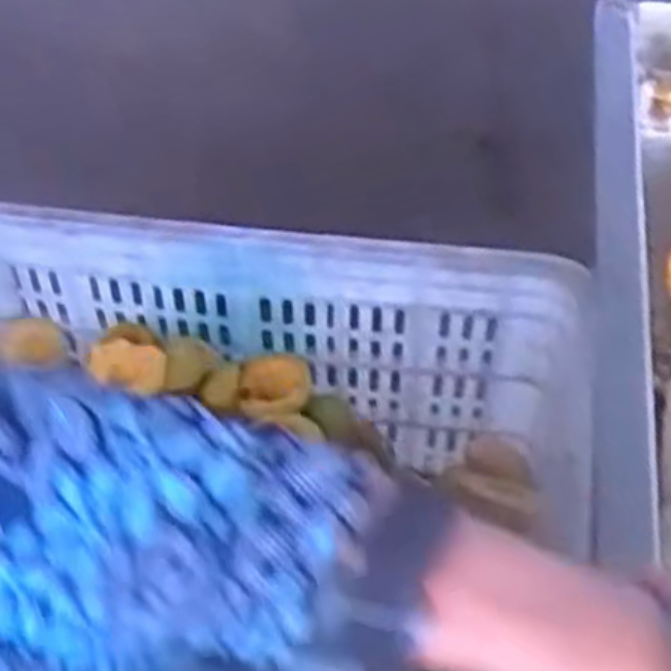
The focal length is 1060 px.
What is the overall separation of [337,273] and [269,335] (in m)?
0.093

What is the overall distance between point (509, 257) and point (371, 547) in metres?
0.504

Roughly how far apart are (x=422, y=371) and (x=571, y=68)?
2.464 ft

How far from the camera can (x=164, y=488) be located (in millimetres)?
317

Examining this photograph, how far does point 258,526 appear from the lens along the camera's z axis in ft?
1.047

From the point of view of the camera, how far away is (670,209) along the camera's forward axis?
0.697 m

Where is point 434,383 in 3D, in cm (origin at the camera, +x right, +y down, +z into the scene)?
(8.3, 4.1, 89.6)

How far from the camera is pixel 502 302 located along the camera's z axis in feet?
2.665

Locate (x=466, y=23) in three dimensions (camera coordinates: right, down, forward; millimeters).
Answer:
(189, -455, 1574)

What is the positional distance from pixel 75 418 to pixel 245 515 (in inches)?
2.35

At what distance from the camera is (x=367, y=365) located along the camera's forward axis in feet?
2.912

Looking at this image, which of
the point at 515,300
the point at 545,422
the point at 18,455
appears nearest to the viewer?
the point at 18,455

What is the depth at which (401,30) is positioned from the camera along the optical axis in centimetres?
164.1

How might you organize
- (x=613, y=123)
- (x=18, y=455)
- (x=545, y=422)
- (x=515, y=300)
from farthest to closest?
(x=545, y=422) → (x=515, y=300) → (x=613, y=123) → (x=18, y=455)

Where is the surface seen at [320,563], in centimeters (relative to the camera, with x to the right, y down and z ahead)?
(-0.5, 7.0, 32.2)

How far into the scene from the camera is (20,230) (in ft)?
2.790

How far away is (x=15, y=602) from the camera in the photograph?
310 mm

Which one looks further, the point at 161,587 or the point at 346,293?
the point at 346,293

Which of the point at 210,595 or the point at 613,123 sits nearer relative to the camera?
the point at 210,595

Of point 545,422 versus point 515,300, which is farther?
point 545,422

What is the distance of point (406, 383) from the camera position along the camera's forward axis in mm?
900

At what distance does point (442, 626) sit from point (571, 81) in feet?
4.151

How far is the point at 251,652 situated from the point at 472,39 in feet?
4.458
